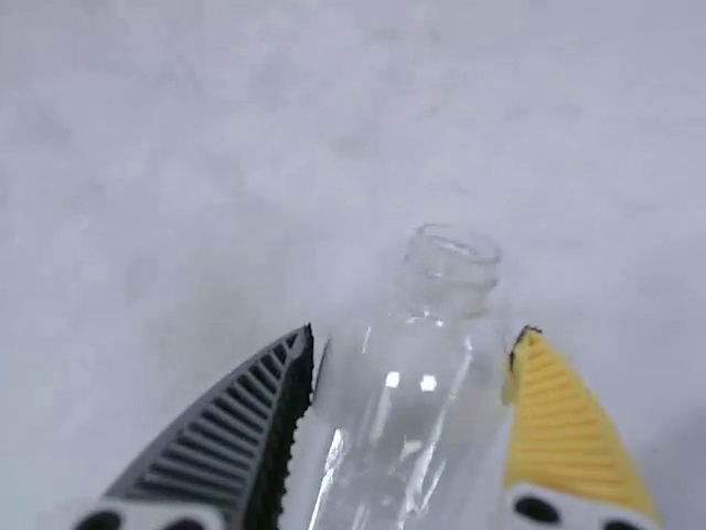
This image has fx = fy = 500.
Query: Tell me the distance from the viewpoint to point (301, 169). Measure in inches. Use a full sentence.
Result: Seen from the camera, point (301, 169) lies at a depth of 4.8 inches.
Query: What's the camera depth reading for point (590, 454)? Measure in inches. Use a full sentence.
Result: The range from the camera to point (590, 454) is 3.5 inches.
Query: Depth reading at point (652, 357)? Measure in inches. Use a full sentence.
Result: Judging by eye, point (652, 357) is 5.1 inches from the camera.
